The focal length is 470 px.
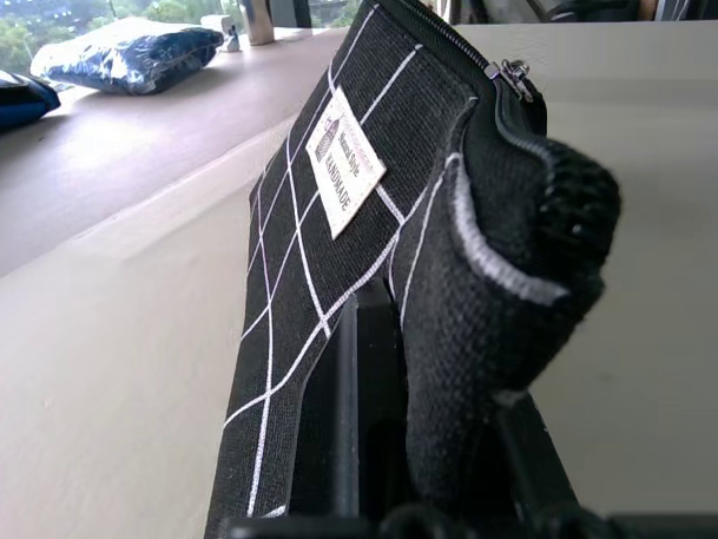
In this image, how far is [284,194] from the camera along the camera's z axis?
185 mm

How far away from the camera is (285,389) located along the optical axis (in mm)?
120

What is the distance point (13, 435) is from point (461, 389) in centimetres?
14.0

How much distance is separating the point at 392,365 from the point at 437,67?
0.244ft

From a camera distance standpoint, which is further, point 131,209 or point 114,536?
point 131,209

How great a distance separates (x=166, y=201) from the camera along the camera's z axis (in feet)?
0.85

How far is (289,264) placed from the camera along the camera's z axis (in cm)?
15.6

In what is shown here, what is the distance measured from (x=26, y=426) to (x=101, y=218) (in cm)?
14.3

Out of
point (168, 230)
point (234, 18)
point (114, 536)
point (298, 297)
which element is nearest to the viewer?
point (114, 536)

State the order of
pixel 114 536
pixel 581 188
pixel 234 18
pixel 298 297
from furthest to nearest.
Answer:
pixel 234 18 → pixel 298 297 → pixel 114 536 → pixel 581 188

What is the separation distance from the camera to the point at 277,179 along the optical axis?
19.7 centimetres

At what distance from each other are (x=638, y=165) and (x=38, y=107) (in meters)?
0.50

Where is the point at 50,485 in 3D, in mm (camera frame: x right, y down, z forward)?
(-81, 57, 118)

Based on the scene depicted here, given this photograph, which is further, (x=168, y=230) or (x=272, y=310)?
(x=168, y=230)

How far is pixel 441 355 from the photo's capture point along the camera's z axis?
5.9 centimetres

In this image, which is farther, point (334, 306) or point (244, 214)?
point (244, 214)

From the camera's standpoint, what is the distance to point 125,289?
191 mm

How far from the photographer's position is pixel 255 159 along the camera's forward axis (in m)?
0.29

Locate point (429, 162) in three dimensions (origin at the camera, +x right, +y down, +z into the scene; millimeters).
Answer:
(15, -23, 101)

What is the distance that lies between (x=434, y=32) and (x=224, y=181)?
0.19 meters

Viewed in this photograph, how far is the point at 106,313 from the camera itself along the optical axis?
17.9cm

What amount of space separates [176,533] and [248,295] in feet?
0.30

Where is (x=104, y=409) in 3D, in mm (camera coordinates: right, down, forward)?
(-78, 43, 138)
